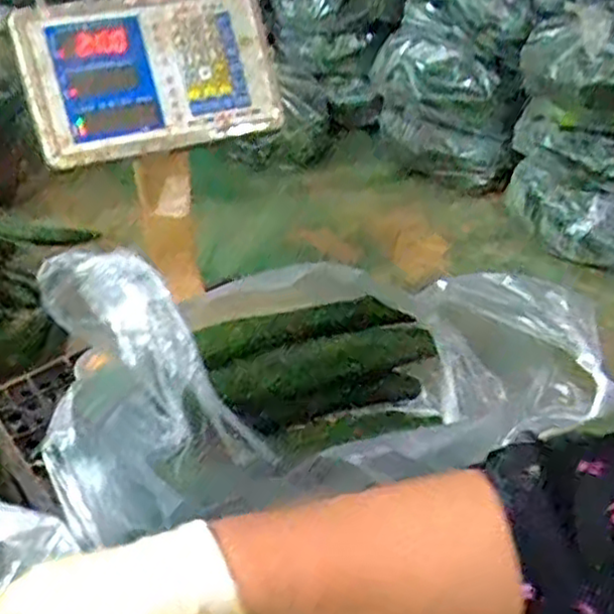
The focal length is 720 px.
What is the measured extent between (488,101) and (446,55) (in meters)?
0.138

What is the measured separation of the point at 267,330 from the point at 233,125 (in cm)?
21.7

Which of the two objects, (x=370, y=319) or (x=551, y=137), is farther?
(x=551, y=137)

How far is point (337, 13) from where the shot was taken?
1.597 meters

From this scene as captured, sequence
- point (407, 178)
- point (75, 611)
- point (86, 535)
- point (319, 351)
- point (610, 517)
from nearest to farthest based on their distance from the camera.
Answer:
point (610, 517), point (75, 611), point (86, 535), point (319, 351), point (407, 178)

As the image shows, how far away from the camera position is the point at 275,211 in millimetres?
1432

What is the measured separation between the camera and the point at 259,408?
68.0 centimetres

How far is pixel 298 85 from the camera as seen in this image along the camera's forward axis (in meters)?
1.803

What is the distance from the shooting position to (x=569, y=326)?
548 millimetres

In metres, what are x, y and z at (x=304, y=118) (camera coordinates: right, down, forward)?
(-0.005, -0.430, 1.663)

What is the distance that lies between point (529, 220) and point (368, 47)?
0.543 metres

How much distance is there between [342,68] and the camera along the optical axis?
1668 mm

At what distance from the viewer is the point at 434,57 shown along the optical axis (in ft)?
5.003

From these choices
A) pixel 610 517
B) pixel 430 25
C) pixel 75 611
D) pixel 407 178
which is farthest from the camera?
pixel 407 178

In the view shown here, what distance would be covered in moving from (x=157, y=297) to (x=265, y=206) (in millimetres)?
1095

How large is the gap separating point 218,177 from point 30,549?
1.025 meters

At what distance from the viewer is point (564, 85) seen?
4.219ft

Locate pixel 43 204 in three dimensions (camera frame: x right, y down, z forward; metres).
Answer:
(-0.575, -0.224, 1.578)

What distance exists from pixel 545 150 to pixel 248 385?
0.943 m

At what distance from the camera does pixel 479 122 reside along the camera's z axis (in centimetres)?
147.9

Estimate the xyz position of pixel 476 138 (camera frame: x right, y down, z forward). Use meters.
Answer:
(0.346, -0.344, 1.493)

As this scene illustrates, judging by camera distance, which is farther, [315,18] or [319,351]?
[315,18]
